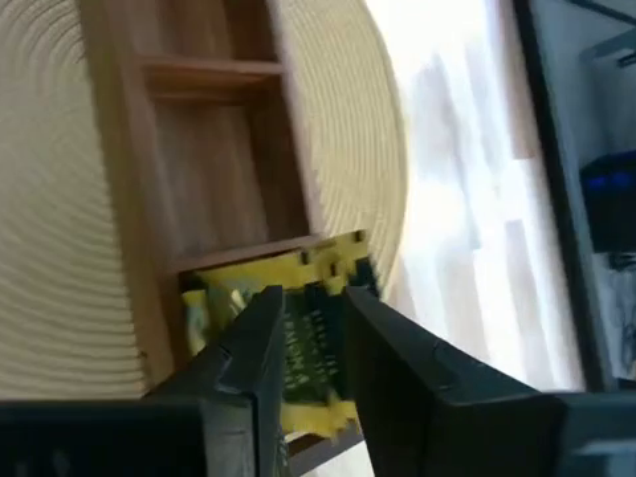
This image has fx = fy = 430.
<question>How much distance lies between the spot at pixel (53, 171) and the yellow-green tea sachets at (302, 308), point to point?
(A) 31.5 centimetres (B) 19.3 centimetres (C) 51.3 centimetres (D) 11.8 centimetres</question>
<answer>(D)</answer>
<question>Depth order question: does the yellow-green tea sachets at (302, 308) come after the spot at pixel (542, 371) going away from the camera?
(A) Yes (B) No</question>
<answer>(B)</answer>
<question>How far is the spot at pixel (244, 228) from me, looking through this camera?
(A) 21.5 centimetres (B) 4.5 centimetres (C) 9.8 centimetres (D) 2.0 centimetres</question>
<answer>(A)</answer>
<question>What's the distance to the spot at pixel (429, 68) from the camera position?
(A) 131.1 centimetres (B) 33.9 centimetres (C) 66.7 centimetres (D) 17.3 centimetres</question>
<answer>(B)</answer>
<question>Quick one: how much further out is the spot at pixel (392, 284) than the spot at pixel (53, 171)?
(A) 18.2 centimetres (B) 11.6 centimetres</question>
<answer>(B)</answer>
